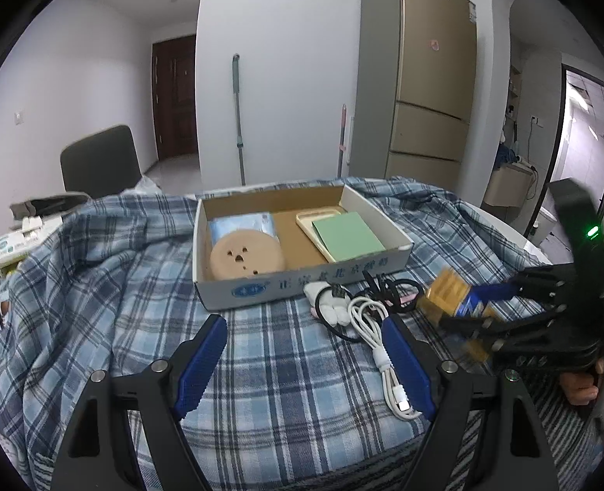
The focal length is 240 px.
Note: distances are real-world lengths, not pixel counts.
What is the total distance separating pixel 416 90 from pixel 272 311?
3.706 feet

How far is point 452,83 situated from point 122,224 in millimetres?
1382

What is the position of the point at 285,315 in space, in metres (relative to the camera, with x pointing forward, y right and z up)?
(0.222, -0.016, -0.067)

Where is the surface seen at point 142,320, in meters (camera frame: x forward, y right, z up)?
(0.196, -0.164, -0.075)

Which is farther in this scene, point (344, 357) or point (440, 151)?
point (440, 151)

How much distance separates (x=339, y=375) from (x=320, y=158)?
1436mm

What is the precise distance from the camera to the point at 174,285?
24.2cm

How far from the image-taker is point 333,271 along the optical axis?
23.4 cm

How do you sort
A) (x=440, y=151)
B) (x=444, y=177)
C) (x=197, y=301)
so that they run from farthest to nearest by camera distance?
1. (x=444, y=177)
2. (x=440, y=151)
3. (x=197, y=301)

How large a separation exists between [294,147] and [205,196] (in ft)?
3.584

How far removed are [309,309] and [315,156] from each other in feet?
4.442

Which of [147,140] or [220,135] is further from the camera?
[147,140]

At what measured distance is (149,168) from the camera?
306.7 centimetres

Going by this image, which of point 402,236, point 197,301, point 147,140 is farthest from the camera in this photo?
point 147,140

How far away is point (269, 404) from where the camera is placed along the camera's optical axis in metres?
0.148

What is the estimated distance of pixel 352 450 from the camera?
116 millimetres

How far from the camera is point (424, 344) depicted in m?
0.082

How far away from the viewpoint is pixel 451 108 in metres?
0.896

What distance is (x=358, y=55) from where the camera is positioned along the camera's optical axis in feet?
3.556

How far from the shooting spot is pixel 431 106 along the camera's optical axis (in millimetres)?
883

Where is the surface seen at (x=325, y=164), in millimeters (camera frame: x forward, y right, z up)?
(1473, 153, 523)

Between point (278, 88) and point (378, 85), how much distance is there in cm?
55.4

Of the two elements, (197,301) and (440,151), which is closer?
(197,301)
